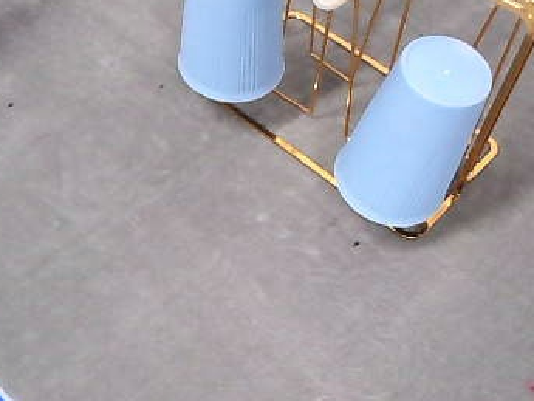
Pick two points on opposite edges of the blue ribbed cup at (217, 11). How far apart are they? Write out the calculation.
Real size ≈ 6.6 cm
Opposite edges: (184, 11), (280, 11)
Apparent size = 280 - 184 = 96 px
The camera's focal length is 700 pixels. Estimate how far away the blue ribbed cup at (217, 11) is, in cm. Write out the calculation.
Depth = focal length · real size / apparent size = 700 · 6.6 / 96 = 48.1 cm
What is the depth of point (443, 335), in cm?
49.1
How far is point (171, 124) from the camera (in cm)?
56.0
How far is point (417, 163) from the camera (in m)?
0.433
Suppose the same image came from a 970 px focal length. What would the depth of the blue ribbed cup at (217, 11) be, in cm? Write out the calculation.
Depth = focal length · real size / apparent size = 970 · 6.6 / 96 = 66.7 cm
